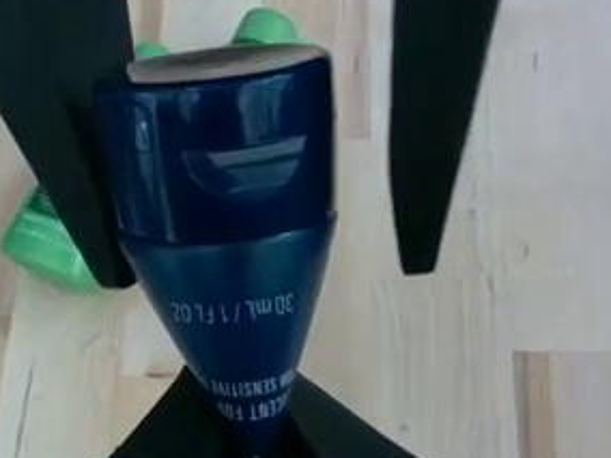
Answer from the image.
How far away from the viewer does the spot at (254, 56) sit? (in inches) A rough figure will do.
About 3 inches
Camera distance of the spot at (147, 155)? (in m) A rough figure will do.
About 0.07 meters
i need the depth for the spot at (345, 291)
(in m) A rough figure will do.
About 0.25 meters
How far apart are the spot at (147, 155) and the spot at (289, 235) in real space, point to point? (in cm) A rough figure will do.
About 2 centimeters
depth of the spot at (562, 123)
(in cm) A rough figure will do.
About 27 centimeters
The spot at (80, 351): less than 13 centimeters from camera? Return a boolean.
False
